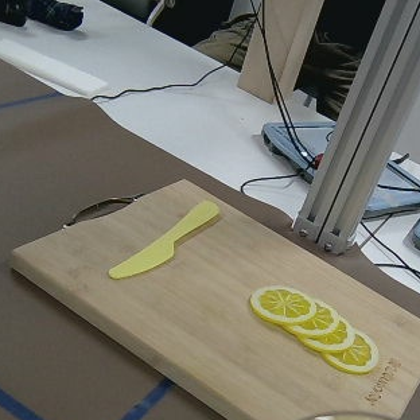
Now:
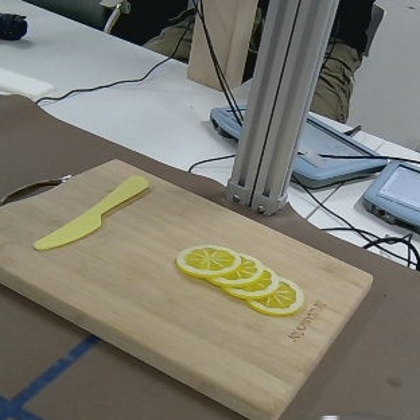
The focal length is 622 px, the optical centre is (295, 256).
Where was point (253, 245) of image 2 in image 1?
[324, 289]
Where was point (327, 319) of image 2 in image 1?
[402, 381]
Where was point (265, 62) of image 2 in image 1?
[358, 95]
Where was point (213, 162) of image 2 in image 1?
[265, 181]
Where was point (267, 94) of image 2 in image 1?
[353, 130]
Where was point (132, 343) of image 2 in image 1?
[210, 394]
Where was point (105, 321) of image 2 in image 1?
[183, 366]
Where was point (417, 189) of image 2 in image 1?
out of view
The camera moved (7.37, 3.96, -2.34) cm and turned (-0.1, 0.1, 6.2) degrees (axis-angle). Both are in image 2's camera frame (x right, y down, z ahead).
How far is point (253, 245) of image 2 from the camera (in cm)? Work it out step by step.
In image 1: (324, 289)
Lens distortion: small
Corrected for the turn = (324, 289) rotated by (0.1, -0.1, -6.2) degrees = (326, 285)
Shift in x = 326 − 253 = 73 px
Pixels from centre = 326 − 295 = 31 px
Depth = (focal length × move right − pixels from centre × move ahead) ÷ shift = (622 × 7.37 − 31 × (-2.34)) ÷ 73 = (4584.14 − (-72.54)) ÷ 73 = 4656.68 ÷ 73 = 63.8 cm
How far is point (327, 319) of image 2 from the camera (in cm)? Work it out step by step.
In image 1: (402, 381)
Lens distortion: small
Corrected for the turn = (402, 381) rotated by (0.1, -0.1, -6.2) degrees = (414, 368)
Shift in x = 414 − 327 = 87 px
Pixels from centre = 414 − 295 = 119 px
Depth = (focal length × move right − pixels from centre × move ahead) ÷ shift = (622 × 7.37 − 119 × (-2.34)) ÷ 87 = (4584.14 − (-278.46)) ÷ 87 = 4862.6 ÷ 87 = 55.9 cm
